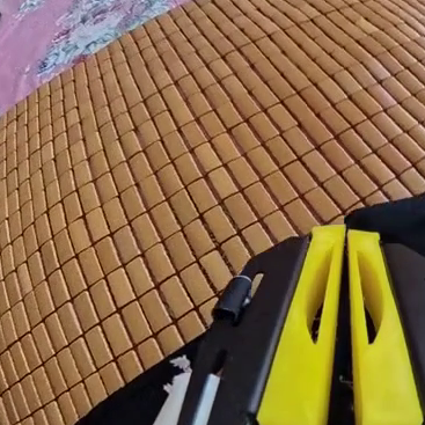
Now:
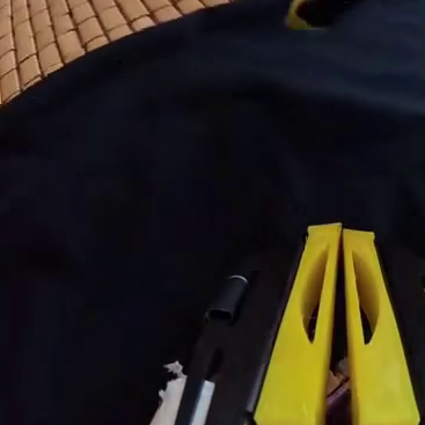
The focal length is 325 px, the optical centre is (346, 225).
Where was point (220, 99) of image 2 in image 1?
hidden
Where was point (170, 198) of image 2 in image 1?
out of view
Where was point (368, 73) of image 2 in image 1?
out of view
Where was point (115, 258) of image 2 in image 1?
out of view
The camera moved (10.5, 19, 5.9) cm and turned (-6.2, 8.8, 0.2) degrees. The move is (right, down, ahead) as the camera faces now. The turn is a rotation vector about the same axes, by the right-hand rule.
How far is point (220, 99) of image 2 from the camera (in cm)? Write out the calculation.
In image 1: hidden, so can't triangulate
Depth by eye ≈ 22.1 cm
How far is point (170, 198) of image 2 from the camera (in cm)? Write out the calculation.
In image 1: out of view, so can't triangulate
Depth by eye ≈ 19.3 cm
